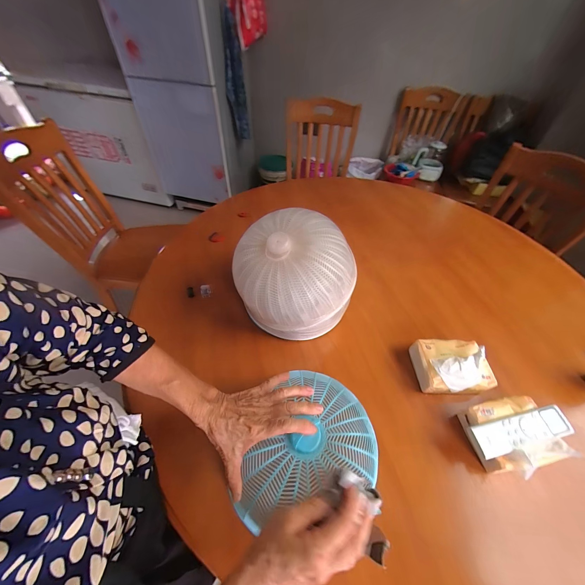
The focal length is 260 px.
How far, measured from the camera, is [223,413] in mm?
341

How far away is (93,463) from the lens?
25.1 centimetres

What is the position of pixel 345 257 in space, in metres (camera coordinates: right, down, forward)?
(0.098, -0.063, 0.467)

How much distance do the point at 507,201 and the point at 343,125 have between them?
0.909 m

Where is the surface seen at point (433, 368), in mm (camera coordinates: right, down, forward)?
(266, 143, 479)

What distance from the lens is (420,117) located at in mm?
1853

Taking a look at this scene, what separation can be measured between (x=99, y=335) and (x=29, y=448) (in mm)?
133

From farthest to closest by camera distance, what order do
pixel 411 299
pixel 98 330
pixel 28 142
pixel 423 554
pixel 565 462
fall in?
pixel 28 142, pixel 411 299, pixel 565 462, pixel 423 554, pixel 98 330

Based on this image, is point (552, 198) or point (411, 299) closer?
point (411, 299)

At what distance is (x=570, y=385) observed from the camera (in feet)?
1.760

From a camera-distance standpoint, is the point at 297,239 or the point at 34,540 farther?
the point at 297,239

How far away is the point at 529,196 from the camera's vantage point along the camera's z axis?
106.2cm

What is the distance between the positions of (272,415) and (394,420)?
250 mm

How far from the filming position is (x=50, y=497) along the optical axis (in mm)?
182

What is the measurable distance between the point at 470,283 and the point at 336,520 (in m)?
0.686

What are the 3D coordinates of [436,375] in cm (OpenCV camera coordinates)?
(26.5, 15.4, 46.6)

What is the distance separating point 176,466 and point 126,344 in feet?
0.781

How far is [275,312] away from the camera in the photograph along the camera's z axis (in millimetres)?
464

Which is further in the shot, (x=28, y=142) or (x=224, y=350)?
(x=28, y=142)

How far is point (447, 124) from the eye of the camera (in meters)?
1.827

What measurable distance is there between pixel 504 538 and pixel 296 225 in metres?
0.577

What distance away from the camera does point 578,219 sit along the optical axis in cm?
102.2

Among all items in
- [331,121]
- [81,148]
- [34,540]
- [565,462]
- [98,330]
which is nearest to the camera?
[34,540]
